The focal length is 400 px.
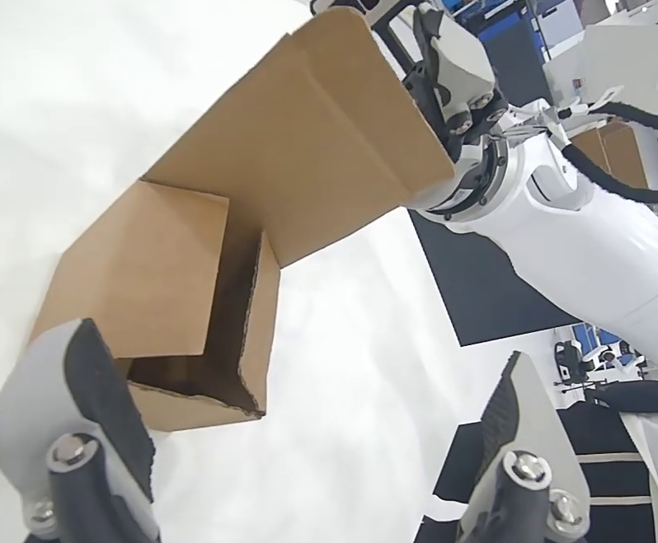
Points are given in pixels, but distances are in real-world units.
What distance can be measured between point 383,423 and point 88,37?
1.313ft

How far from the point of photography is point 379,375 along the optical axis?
418 mm

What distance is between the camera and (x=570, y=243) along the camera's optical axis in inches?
12.50

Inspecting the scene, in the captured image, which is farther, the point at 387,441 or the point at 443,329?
the point at 443,329

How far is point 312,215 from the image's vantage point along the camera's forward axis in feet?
0.645

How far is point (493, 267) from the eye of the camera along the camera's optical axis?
1.110m

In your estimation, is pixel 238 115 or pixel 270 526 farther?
pixel 270 526

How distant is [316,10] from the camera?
24.7 cm

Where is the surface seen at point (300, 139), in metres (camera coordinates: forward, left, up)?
(0.168, 0.012, 0.053)

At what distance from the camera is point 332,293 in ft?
1.302

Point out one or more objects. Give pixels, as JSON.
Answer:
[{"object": "carton", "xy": [180, 266]}]

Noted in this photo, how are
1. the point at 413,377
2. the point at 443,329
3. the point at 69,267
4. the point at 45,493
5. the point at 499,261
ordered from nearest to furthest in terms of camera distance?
the point at 45,493 < the point at 69,267 < the point at 413,377 < the point at 443,329 < the point at 499,261

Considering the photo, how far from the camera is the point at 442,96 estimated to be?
0.194 metres

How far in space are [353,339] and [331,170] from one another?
0.249m

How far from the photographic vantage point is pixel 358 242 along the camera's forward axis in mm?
471

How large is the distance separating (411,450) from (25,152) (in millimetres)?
424

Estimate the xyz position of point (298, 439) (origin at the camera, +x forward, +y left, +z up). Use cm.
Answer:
(29.2, 2.3, -13.1)

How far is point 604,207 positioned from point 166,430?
0.345 meters
